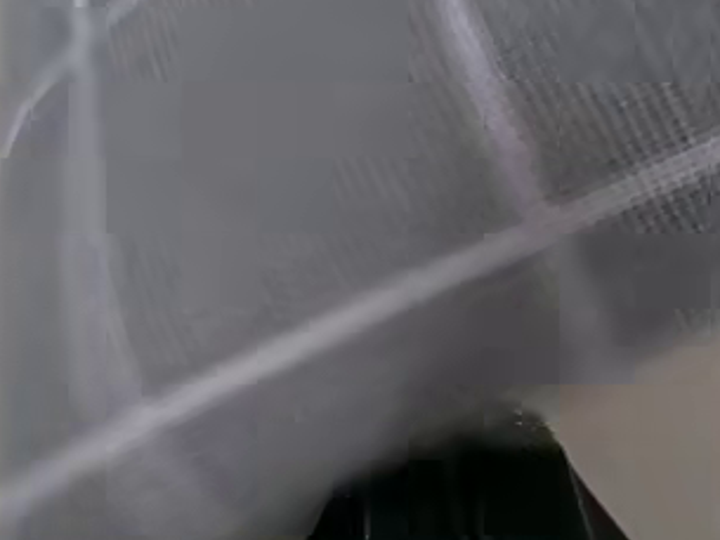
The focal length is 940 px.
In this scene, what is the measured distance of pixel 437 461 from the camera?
73mm

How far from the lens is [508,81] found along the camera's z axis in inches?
2.71

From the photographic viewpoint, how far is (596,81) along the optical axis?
6.7 centimetres

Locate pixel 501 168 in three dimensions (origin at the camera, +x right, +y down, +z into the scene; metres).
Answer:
(0.010, -0.007, 0.068)

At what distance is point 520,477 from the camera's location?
0.07 meters

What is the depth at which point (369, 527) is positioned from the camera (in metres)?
0.07

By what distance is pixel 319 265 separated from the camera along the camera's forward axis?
0.07 metres

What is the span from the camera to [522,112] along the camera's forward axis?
0.07 meters

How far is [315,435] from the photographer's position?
64 millimetres

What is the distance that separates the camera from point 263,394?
0.07 meters
